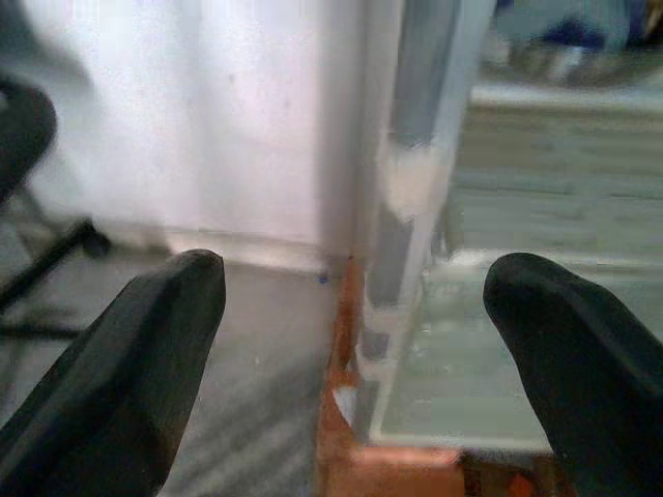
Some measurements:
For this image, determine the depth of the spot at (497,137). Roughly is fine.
468 millimetres

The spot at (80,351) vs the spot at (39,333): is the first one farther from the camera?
no

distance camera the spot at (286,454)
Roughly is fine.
710 millimetres

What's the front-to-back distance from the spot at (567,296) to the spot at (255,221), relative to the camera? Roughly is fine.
807 millimetres

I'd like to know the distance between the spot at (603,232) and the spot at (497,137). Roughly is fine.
153 millimetres

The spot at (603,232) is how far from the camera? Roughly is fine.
381 millimetres

